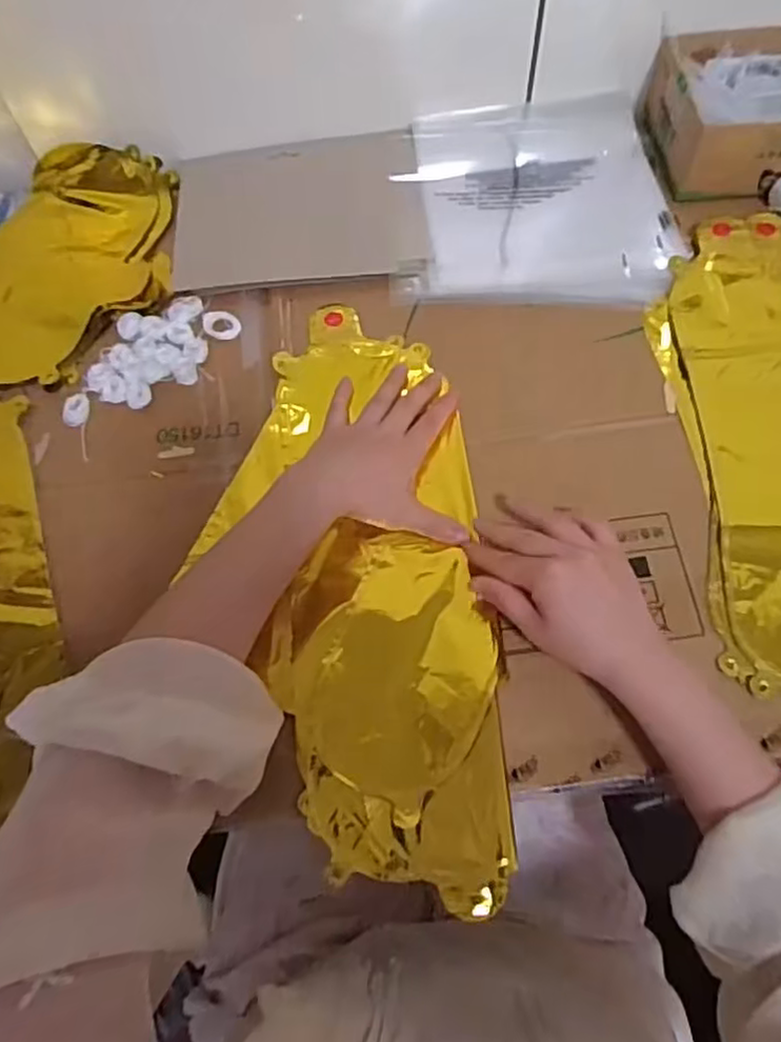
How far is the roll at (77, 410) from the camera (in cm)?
53.7
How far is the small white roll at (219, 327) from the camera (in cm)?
56.2
